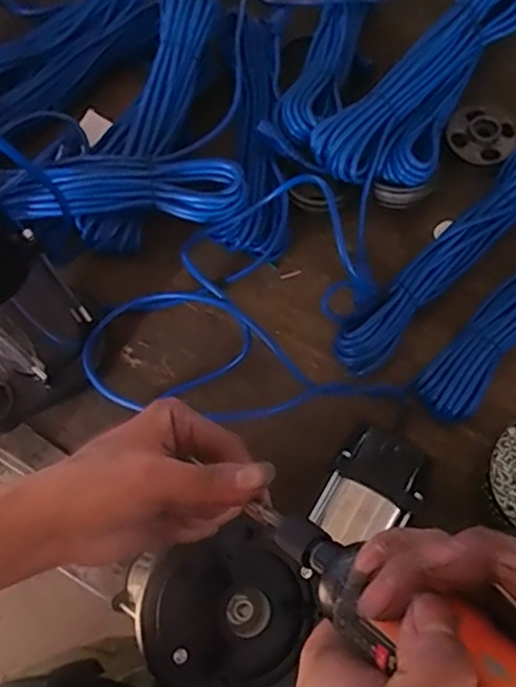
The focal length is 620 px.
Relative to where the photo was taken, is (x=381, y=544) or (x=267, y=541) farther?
(x=267, y=541)

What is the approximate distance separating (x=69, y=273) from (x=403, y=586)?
617mm

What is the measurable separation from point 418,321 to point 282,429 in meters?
0.207

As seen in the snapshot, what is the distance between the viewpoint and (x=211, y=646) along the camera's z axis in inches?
14.21

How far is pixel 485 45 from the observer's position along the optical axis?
793 millimetres

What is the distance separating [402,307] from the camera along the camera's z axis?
0.670 meters

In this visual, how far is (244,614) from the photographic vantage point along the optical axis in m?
0.376

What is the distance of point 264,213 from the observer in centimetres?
72.5

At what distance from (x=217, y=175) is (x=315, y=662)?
55.4 centimetres

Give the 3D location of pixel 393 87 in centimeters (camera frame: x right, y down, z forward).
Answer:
(15.3, -28.2, 73.0)

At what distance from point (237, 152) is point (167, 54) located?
13.9 cm

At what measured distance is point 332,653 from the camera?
0.239 meters

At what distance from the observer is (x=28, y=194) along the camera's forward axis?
70.3 centimetres

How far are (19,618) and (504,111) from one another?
1.404 metres

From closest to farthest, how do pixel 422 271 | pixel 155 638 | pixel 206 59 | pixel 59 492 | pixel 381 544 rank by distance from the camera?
pixel 381 544
pixel 59 492
pixel 155 638
pixel 422 271
pixel 206 59

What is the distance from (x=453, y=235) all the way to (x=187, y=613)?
51.0 centimetres

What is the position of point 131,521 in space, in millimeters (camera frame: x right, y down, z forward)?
(-66, 95, 321)

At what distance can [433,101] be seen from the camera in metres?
0.762

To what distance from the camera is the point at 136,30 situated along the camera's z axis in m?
0.876

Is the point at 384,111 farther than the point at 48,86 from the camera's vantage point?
No

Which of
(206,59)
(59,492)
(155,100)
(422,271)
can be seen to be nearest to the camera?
(59,492)

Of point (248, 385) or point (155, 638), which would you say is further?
point (248, 385)

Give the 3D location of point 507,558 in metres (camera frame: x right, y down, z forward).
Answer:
(0.081, 0.071, 0.194)
